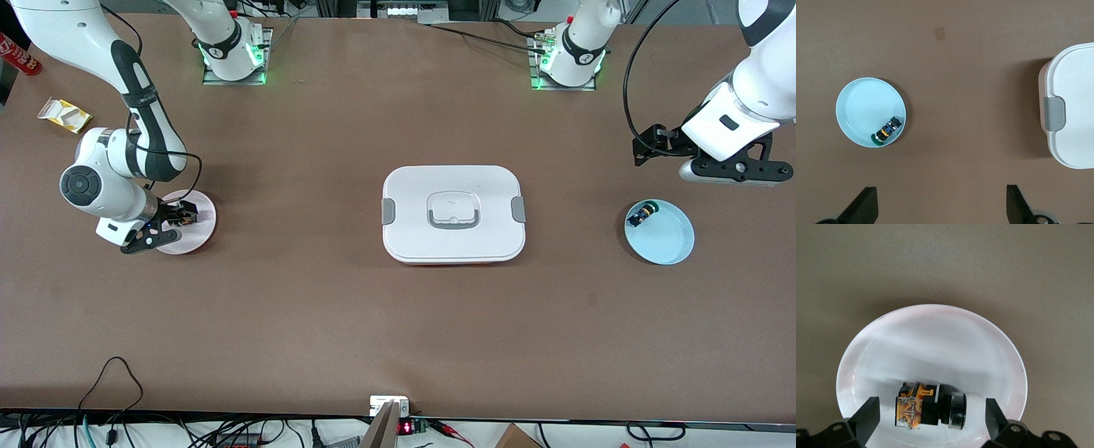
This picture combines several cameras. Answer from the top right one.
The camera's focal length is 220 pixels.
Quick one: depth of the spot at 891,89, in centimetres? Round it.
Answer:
It's 57cm away.
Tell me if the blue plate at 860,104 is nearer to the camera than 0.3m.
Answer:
Nope.
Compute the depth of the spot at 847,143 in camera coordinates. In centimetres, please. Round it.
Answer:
Looks like 62cm.
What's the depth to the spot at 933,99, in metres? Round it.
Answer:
Depth: 0.57m.
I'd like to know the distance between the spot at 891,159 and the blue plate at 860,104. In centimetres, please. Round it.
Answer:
I get 17cm.
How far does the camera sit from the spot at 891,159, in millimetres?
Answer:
The camera is 613mm from the spot at 891,159.
